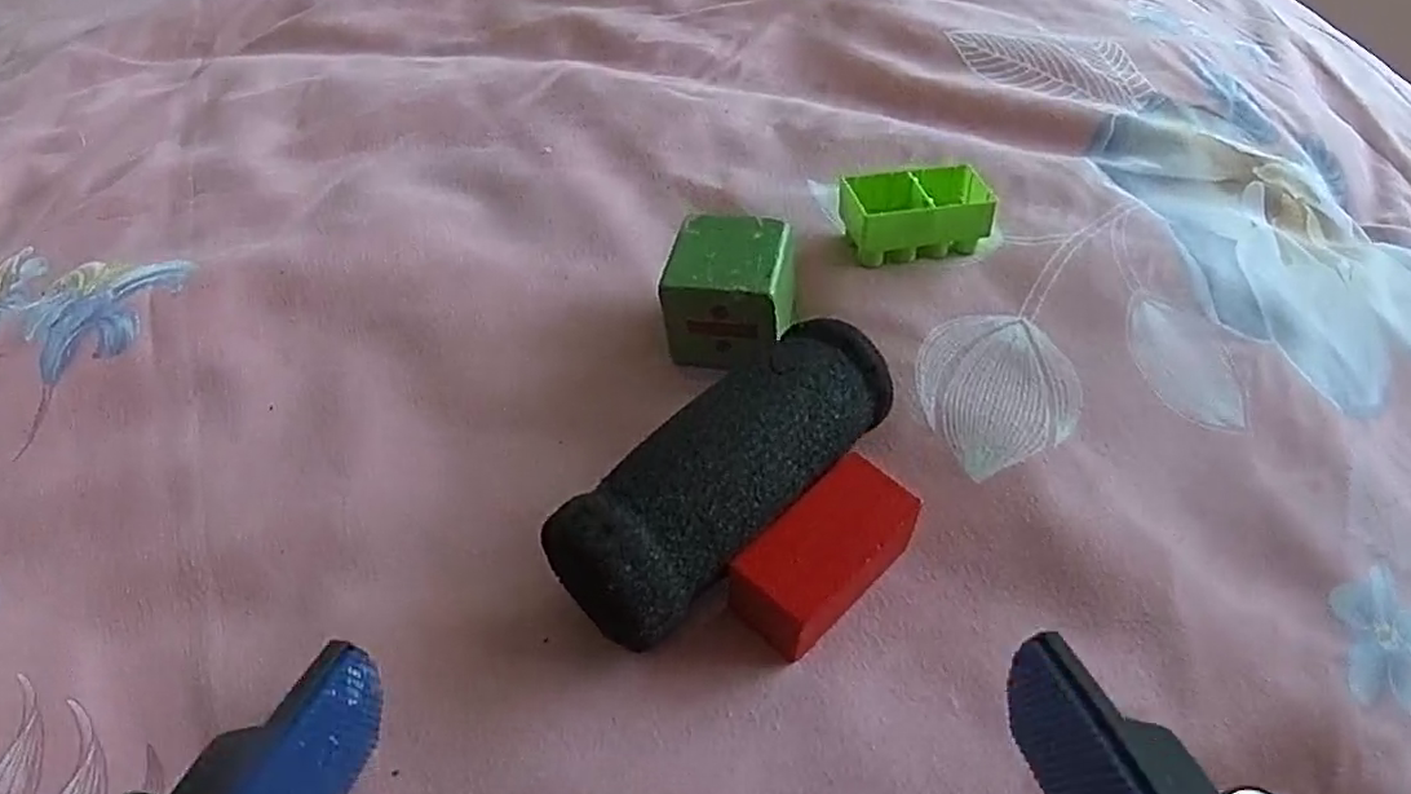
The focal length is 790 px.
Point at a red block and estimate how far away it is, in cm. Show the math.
Position in the image: (825, 554)
Edges: (749, 627), (895, 481)
Span in the image = √((895 - 749)² + (627 - 481)²) = 206 px
Actual span ≈ 4.3 cm
Depth = focal length × actual span / span in the image = 790 × 4.3 / 206 = 16.5 cm
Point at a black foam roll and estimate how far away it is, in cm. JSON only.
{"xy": [715, 493], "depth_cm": 15.3}
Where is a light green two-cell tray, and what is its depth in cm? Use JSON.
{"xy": [919, 212], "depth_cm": 21.5}
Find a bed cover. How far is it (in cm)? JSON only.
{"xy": [305, 216], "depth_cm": 23.7}
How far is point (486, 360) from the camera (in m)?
0.205
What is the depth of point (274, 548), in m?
0.166
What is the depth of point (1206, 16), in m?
0.413
